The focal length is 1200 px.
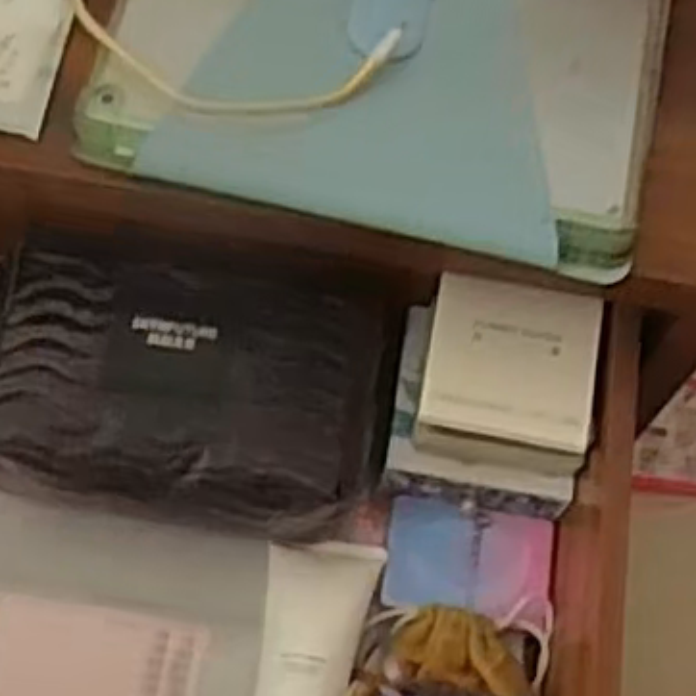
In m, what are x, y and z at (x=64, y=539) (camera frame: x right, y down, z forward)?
(-0.146, 0.098, 0.602)

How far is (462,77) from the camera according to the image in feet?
1.88

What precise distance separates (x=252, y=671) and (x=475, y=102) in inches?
11.41

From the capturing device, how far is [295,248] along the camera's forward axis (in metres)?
0.57

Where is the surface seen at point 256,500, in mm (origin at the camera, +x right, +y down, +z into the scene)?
(-43, 72, 555)

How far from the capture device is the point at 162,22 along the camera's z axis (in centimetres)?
56.7

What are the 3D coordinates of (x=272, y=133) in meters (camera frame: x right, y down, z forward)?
(-0.035, -0.096, 0.551)

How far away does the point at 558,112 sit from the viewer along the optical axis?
22.31 inches

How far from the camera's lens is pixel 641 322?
595 mm

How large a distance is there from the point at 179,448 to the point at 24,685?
142mm

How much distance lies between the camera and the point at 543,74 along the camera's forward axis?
22.66 inches

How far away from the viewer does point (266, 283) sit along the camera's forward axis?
0.57 metres

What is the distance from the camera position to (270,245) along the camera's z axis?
1.884 feet

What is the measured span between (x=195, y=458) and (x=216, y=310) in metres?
0.07

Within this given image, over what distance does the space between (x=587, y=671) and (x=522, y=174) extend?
22.2 centimetres

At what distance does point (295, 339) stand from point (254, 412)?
4.0 centimetres

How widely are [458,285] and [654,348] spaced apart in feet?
0.33

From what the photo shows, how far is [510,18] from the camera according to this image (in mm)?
587

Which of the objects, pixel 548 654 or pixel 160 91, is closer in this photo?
pixel 160 91
